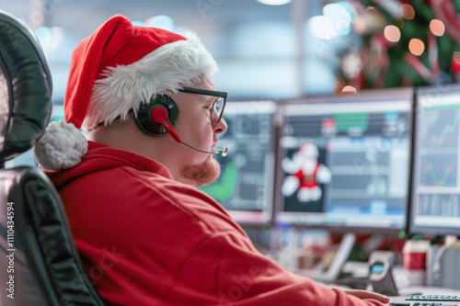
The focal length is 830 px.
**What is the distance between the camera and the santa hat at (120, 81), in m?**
Close to 1.489 m.

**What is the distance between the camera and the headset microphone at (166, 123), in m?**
Close to 1.462 m.

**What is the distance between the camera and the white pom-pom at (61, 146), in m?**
Close to 1.319 m.

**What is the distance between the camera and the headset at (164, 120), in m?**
Close to 1.459 m.

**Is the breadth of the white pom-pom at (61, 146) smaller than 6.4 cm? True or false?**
False

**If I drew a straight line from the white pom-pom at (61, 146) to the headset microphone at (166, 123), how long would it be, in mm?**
~216 mm

